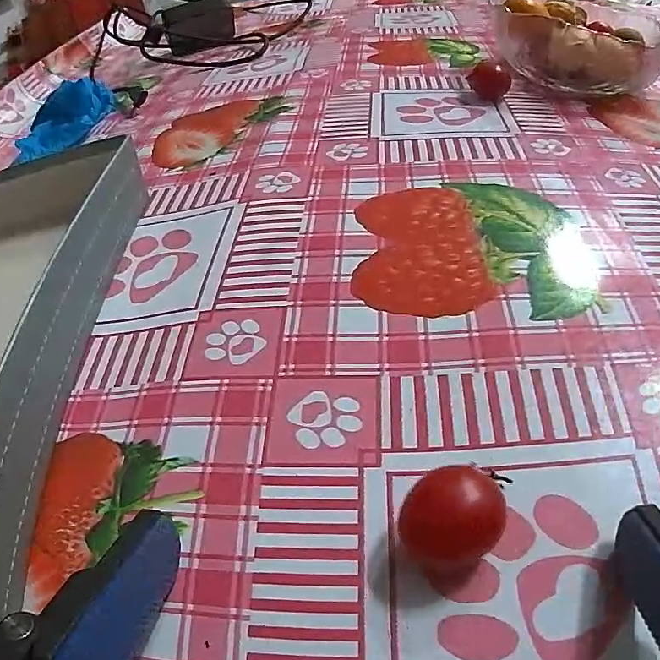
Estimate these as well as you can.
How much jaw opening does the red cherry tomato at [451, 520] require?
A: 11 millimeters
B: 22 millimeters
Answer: B: 22 millimeters
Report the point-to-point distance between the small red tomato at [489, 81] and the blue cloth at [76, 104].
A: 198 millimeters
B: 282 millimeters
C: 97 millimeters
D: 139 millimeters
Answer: B: 282 millimeters
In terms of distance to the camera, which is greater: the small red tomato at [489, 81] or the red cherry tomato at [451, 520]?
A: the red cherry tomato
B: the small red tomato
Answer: B: the small red tomato
